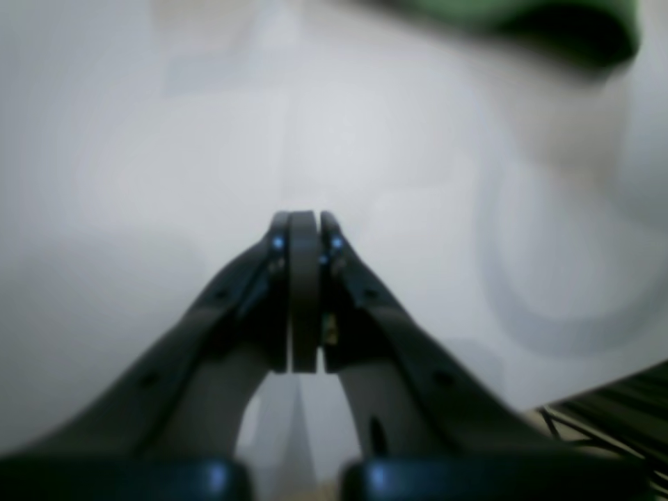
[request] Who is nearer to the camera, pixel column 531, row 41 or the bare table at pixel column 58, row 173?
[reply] The bare table at pixel column 58, row 173 is in front.
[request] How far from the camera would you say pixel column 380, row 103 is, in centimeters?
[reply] 16.6 cm from the camera.
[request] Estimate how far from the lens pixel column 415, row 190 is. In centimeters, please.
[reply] I'd estimate 17.0 cm.
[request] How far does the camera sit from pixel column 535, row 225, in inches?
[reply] The depth is 6.9 in.
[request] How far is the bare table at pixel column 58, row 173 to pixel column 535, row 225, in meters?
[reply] Close to 0.207 m.
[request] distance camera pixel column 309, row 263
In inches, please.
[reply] 3.8 in.
